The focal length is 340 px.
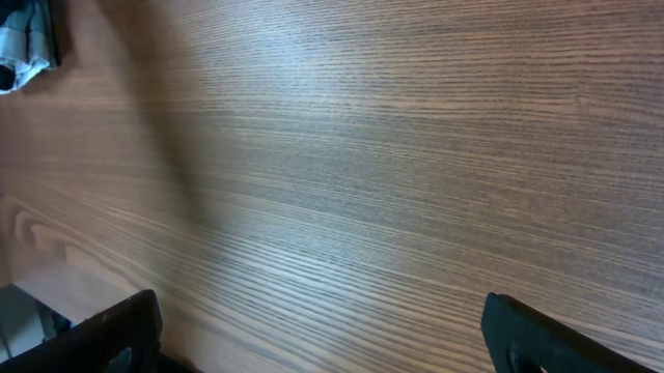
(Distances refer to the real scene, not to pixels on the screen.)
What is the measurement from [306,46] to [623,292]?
0.846 feet

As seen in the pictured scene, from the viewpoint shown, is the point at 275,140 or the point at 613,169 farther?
the point at 275,140

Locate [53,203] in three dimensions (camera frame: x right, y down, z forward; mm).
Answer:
(-460, 30, 557)

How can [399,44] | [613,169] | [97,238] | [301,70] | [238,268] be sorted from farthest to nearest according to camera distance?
[97,238] > [238,268] > [301,70] > [399,44] > [613,169]

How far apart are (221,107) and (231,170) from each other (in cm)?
6.0

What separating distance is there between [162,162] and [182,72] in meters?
0.108

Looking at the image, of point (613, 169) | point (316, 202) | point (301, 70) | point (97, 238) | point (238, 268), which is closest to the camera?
point (613, 169)

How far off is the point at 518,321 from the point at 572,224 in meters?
0.153

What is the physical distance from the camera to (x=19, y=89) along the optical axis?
51.8cm

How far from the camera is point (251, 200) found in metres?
0.322

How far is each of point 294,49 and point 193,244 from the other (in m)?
0.248

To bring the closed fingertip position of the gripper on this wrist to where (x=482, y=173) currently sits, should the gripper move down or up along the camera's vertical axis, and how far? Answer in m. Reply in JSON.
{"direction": "up", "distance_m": 0.043}

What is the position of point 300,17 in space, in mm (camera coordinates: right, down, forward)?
(-21, -127, 251)

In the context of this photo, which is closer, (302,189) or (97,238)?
(302,189)

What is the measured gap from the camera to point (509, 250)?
21.6 cm

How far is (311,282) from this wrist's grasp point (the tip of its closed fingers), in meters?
0.221

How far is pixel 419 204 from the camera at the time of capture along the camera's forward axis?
239mm

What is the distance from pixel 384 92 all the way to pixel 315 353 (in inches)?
9.94

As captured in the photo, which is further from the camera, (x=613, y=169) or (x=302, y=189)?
(x=302, y=189)

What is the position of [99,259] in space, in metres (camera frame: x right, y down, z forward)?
(-0.357, 0.115, 0.518)

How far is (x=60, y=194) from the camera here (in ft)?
1.752

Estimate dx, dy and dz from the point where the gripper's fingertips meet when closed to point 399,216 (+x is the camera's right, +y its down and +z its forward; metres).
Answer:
(0.053, -0.012, 0.154)

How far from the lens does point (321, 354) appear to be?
32.4 cm

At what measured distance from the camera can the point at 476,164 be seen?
214 mm

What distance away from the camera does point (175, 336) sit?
0.456 m

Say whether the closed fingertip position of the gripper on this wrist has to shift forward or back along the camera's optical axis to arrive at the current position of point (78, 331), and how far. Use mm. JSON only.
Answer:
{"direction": "back", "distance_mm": 28}

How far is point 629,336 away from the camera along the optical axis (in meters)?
0.195
